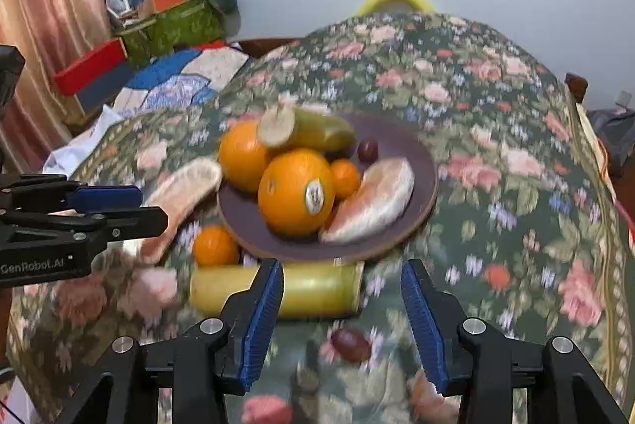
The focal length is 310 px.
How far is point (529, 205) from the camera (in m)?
0.249
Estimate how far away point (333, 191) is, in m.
0.223
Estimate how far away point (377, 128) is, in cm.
31.7
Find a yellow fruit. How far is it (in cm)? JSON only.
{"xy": [309, 289], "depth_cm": 17.3}
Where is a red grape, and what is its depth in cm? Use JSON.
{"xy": [352, 345], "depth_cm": 16.6}
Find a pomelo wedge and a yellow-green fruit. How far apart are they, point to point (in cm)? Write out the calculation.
Pomelo wedge: at (374, 201), depth ≈ 22.9 cm
Yellow-green fruit: at (322, 131), depth ≈ 24.6 cm
Gap in the image plane ≈ 6.9 cm
Depth gap = 24.6 − 22.9 = 1.7 cm
Straight-line distance = √(gap in the image plane² + depth gap²) = √(6.9² + 1.7²) = 7.1 cm
